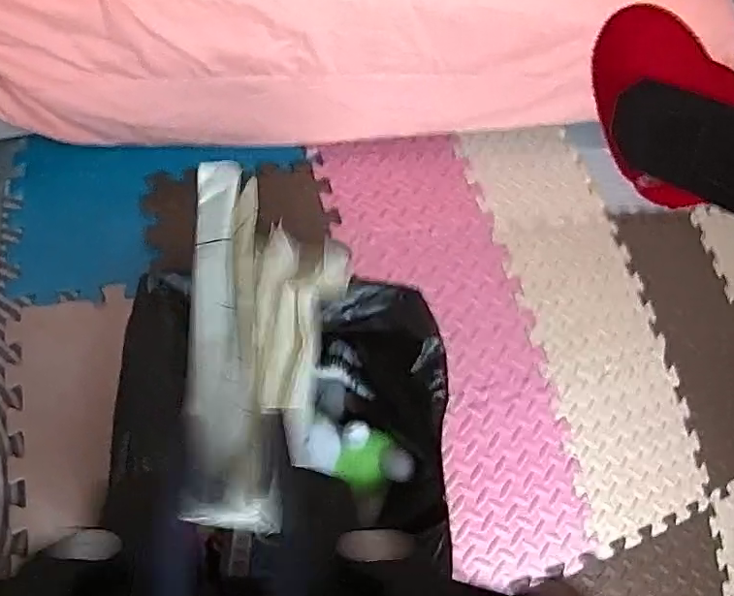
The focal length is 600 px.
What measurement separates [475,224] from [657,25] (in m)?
0.923

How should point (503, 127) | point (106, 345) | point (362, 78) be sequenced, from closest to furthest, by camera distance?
1. point (106, 345)
2. point (362, 78)
3. point (503, 127)

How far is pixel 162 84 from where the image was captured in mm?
763

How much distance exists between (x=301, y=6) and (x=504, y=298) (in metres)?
0.543

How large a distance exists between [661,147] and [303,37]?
0.775 m

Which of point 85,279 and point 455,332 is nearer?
point 85,279

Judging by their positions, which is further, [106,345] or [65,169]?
[65,169]

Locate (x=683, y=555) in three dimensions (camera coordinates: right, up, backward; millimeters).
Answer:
(551, -413, -835)

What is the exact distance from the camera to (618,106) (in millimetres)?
106

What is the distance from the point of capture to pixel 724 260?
1178mm

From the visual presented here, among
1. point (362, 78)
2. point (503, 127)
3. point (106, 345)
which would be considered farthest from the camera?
point (503, 127)

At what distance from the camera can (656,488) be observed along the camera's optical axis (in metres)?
0.876

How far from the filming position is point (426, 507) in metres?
0.634

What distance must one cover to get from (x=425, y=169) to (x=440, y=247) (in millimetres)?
165

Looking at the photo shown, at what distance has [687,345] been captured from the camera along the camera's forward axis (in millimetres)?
1028

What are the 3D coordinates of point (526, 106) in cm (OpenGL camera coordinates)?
(30.6, 34.7, -104.7)

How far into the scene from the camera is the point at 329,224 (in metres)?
0.950

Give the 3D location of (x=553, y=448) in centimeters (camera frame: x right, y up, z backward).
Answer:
(29.0, -22.2, -86.2)

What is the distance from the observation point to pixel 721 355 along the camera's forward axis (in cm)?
104.4

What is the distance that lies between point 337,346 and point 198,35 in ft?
1.465

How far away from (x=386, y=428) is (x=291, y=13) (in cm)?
55.3

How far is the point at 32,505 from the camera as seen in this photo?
25.53 inches
